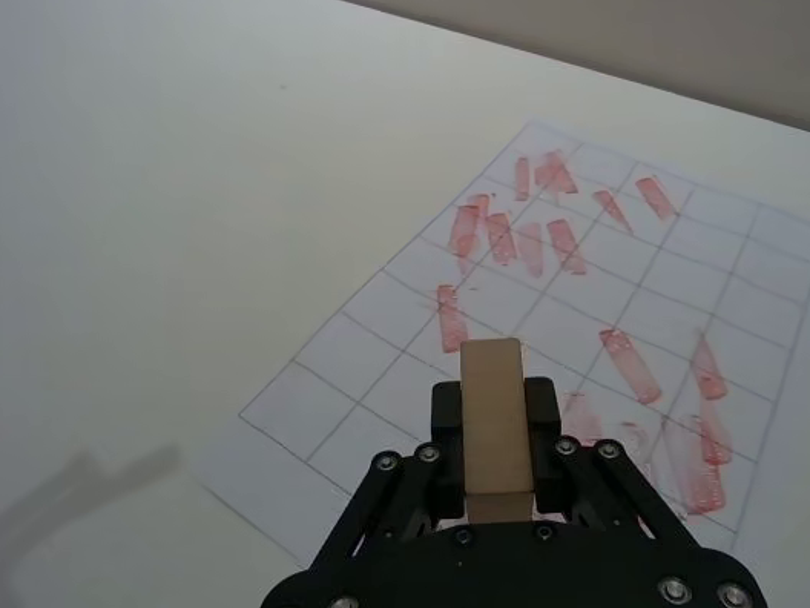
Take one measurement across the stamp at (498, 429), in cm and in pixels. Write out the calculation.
Physical size ~ 1.8 cm
Edges: (462, 432), (530, 428)
Apparent size = sqrt((530 - 462)**2 + (432 - 428)**2) = 68 px
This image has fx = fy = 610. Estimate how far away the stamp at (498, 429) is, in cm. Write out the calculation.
Depth = focal length * physical size / apparent size = 610 * 1.8 / 68 = 16.1 cm
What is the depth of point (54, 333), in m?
0.289
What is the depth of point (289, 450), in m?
0.249
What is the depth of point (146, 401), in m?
0.264
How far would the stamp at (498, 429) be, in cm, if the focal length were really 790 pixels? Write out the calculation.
Depth = focal length * physical size / apparent size = 790 * 1.8 / 68 = 20.9 cm
